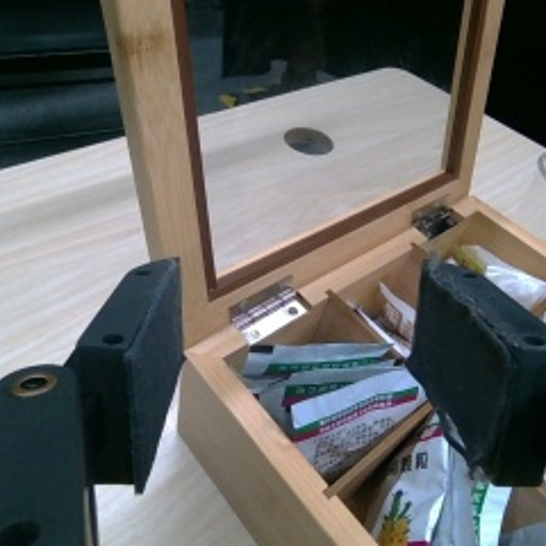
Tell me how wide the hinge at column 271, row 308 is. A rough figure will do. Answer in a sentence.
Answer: Side to side, the width of the hinge at column 271, row 308 is about 2 cm.
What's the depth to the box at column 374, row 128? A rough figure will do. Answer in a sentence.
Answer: The depth of the box at column 374, row 128 is 25 cm.
